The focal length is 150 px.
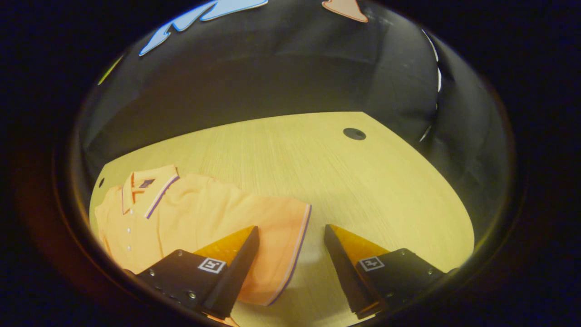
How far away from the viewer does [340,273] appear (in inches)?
3.07

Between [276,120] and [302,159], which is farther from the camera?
[276,120]

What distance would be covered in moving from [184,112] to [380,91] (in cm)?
55.8

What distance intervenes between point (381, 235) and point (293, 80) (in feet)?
1.232

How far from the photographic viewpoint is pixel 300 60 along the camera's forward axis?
242mm

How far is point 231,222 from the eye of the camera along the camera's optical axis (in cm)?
14.8

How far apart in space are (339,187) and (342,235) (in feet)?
0.291

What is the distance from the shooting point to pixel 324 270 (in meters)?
0.109

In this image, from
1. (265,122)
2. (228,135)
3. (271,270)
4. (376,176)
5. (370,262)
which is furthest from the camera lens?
(265,122)

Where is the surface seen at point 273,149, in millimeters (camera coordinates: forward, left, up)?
(246, 31, 35)

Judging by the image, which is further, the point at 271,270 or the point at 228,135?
the point at 228,135

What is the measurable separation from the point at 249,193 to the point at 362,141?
9.53 inches

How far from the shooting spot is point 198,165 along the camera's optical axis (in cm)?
21.7

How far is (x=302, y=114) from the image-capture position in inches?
14.17

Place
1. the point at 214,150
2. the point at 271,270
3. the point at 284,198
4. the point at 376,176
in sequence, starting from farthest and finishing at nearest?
the point at 214,150 > the point at 376,176 > the point at 284,198 > the point at 271,270

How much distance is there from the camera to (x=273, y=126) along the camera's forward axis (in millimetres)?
309

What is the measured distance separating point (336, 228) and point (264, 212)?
8.3cm

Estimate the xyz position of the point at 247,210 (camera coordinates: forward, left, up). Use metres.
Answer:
(0.162, 0.052, -0.058)

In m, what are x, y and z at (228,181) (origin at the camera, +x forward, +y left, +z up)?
(0.193, 0.088, -0.023)

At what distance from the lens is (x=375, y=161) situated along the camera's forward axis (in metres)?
0.228

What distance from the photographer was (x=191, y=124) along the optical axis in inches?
11.73

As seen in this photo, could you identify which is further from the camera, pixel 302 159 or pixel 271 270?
pixel 302 159

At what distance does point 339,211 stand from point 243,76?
1.123ft
